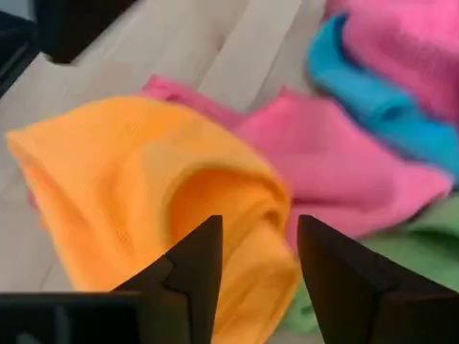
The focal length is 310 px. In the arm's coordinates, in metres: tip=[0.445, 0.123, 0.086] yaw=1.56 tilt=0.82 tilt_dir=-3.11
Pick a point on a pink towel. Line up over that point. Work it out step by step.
Pink towel: pixel (366, 197)
Spot straight below the gripper: (262, 246)
Offset right in the image ≈ 0.054 m
Offset up in the image ≈ 0.027 m
Image right, in the arm's axes = (cos(yaw), sin(yaw)) = (cos(1.56), sin(1.56)) = (0.011, 1.000)
Image up, in the arm's axes = (-sin(yaw), cos(yaw)) = (-1.000, 0.011)
Move = offset right * image right + offset up * image up = 0.054 * (0.011, 1.000) + 0.027 * (-1.000, 0.011) = (-0.026, 0.054) m
Goal = tip + move = (0.445, 0.123) + (-0.026, 0.054) = (0.419, 0.177) m
Distance to move = sqrt((-0.026)^2 + 0.054^2) = 0.060 m
Already lined up (within 0.02 m)? 0.060 >= 0.02, so no
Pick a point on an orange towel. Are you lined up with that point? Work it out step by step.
Orange towel: pixel (135, 167)
Spot straight below the gripper: (262, 246)
Offset right in the image ≈ -0.060 m
Offset up in the image ≈ 0.037 m
Image right, in the arm's axes = (cos(yaw), sin(yaw)) = (cos(1.56), sin(1.56)) = (0.011, 1.000)
Image up, in the arm's axes = (-sin(yaw), cos(yaw)) = (-1.000, 0.011)
Move = offset right * image right + offset up * image up = -0.060 * (0.011, 1.000) + 0.037 * (-1.000, 0.011) = (-0.038, -0.060) m
Goal = tip + move = (0.445, 0.123) + (-0.038, -0.060) = (0.407, 0.063) m
Distance to move = sqrt((-0.038)^2 + (-0.060)^2) = 0.071 m
Lined up (within 0.02 m)? 0.071 >= 0.02, so no
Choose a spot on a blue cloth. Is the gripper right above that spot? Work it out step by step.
Blue cloth: pixel (382, 106)
Spot straight below the gripper: (262, 246)
Offset right in the image ≈ 0.077 m
Offset up in the image ≈ 0.091 m
Image right, in the arm's axes = (cos(yaw), sin(yaw)) = (cos(1.56), sin(1.56)) = (0.011, 1.000)
Image up, in the arm's axes = (-sin(yaw), cos(yaw)) = (-1.000, 0.011)
Move = offset right * image right + offset up * image up = 0.077 * (0.011, 1.000) + 0.091 * (-1.000, 0.011) = (-0.090, 0.078) m
Goal = tip + move = (0.445, 0.123) + (-0.090, 0.078) = (0.355, 0.201) m
Distance to move = sqrt((-0.090)^2 + 0.078^2) = 0.119 m
Lined up (within 0.02 m)? 0.119 >= 0.02, so no
